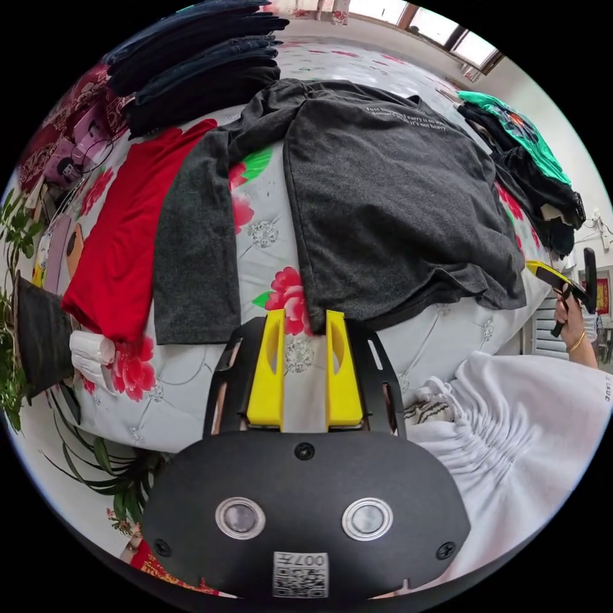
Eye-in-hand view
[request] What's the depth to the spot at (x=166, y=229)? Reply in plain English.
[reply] Relative to the camera, the spot at (x=166, y=229) sits at a depth of 0.170 metres.
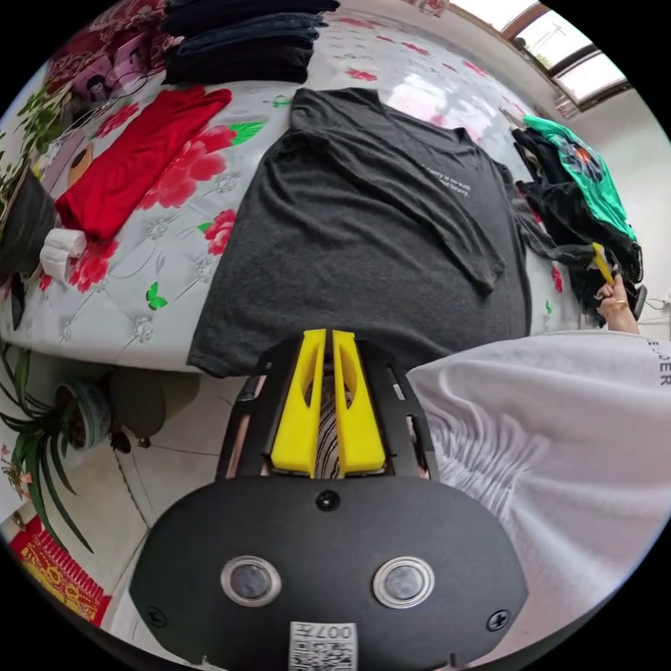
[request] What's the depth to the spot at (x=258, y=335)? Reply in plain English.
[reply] Relative to the camera, the spot at (x=258, y=335) sits at a depth of 0.242 metres.
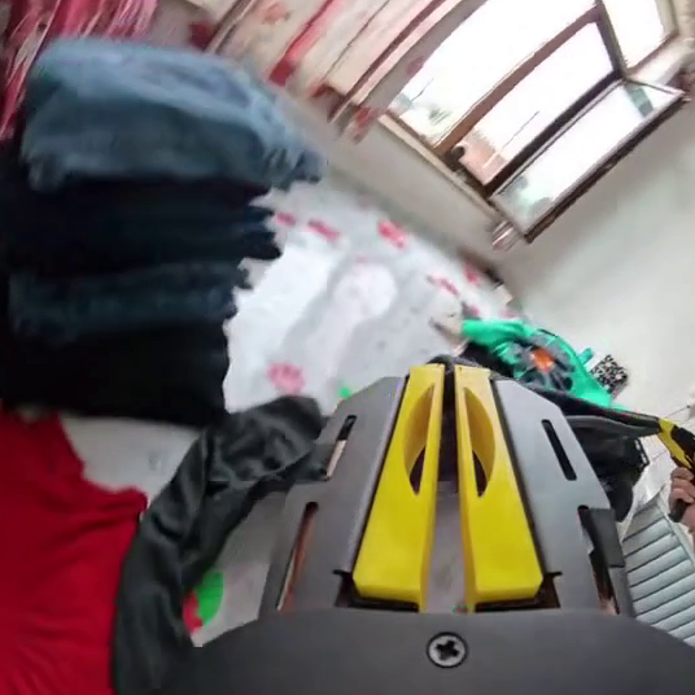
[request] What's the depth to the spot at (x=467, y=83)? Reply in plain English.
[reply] Relative to the camera, the spot at (x=467, y=83) sits at a depth of 1.786 metres.
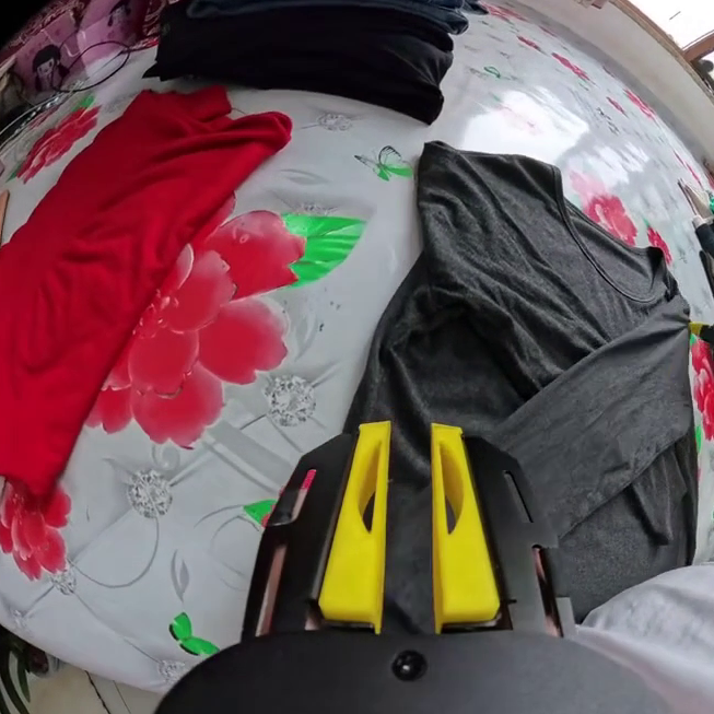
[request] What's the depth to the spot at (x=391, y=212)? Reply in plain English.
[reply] Relative to the camera, the spot at (x=391, y=212) sits at a depth of 0.257 metres.
